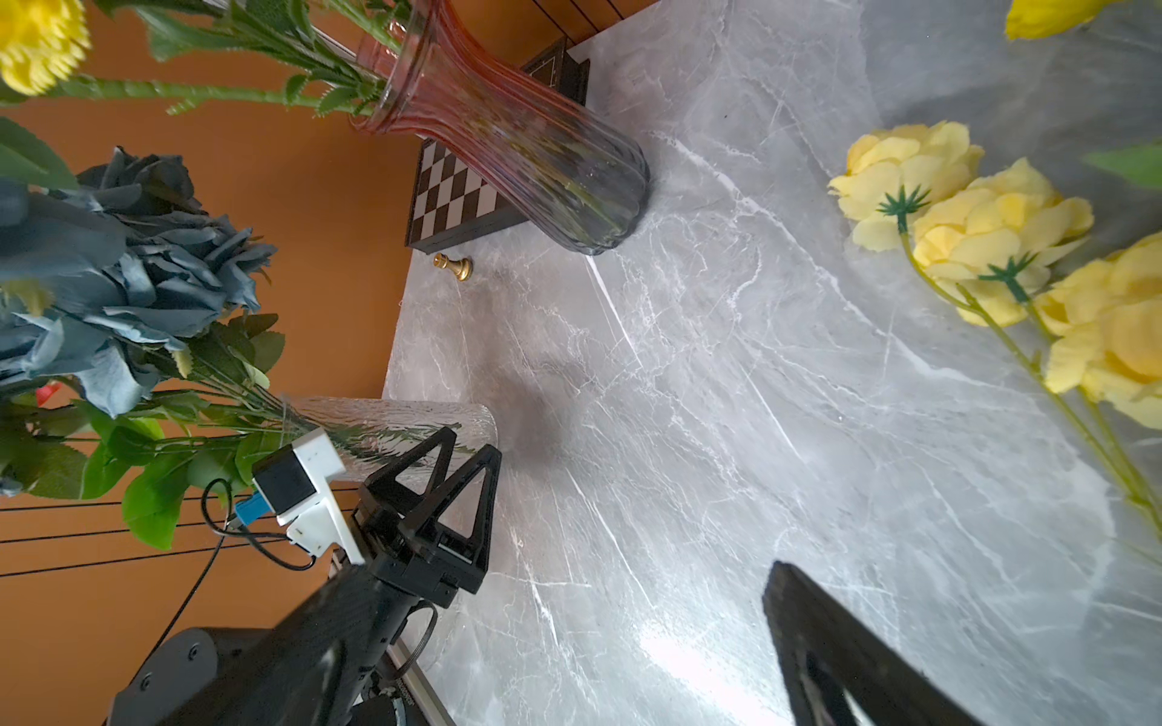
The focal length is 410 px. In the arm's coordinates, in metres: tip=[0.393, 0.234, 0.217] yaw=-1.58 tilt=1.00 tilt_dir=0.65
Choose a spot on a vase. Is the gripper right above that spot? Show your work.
Vase: pixel (566, 167)
Going straight down, the gripper lands at: (809, 520)
Gap right in the image ≈ -0.111 m
Gap up in the image ≈ 0.231 m
Image right, in the arm's axes = (cos(yaw), sin(yaw)) = (cos(-1.58), sin(-1.58)) = (-0.009, -1.000)
Image up, in the arm's axes = (-sin(yaw), cos(yaw)) = (1.000, -0.009)
Move = gap right × image right + gap up × image up = -0.111 × (-0.009, -1.000) + 0.231 × (1.000, -0.009) = (0.232, 0.109) m
New position = tip + move = (0.393, 0.234) + (0.232, 0.109) = (0.625, 0.343) m
Length of the move = √(0.232² + 0.109²) = 0.256 m
Lined up (within 0.02 m)? 0.256 ≥ 0.02, so no
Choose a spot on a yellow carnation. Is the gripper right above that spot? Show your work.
Yellow carnation: pixel (909, 157)
Going straight down, the gripper lands at: (809, 520)
Gap right in the image ≈ 0.076 m
Gap up in the image ≈ 0.165 m
Image right, in the arm's axes = (cos(yaw), sin(yaw)) = (cos(-1.58), sin(-1.58)) = (-0.009, -1.000)
Image up, in the arm's axes = (-sin(yaw), cos(yaw)) = (1.000, -0.009)
Move = gap right × image right + gap up × image up = 0.076 × (-0.009, -1.000) + 0.165 × (1.000, -0.009) = (0.164, -0.077) m
New position = tip + move = (0.393, 0.234) + (0.164, -0.077) = (0.557, 0.157) m
Length of the move = √(0.164² + (-0.077)²) = 0.181 m
Lined up (within 0.02 m)? 0.181 ≥ 0.02, so no
